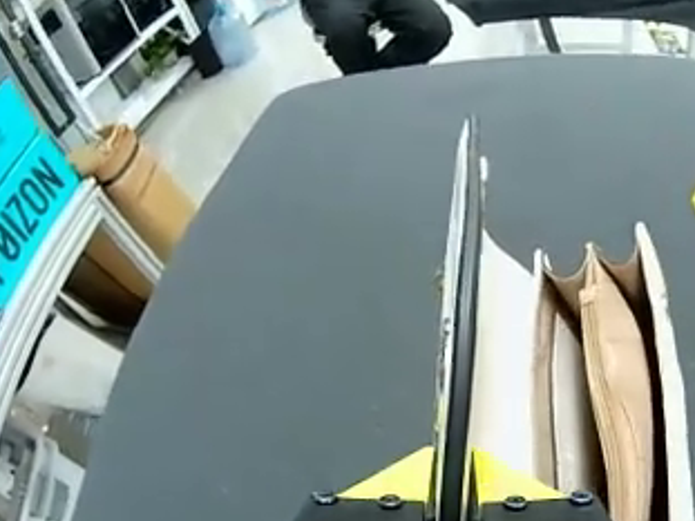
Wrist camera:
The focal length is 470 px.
farther item, the spot at pixel 566,32 vs the spot at pixel 506,235:
spot at pixel 566,32
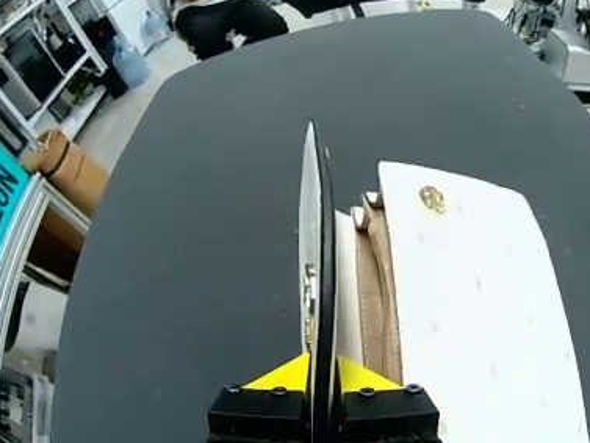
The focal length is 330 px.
farther item, the spot at pixel 340,75 vs the spot at pixel 561,104:
spot at pixel 340,75
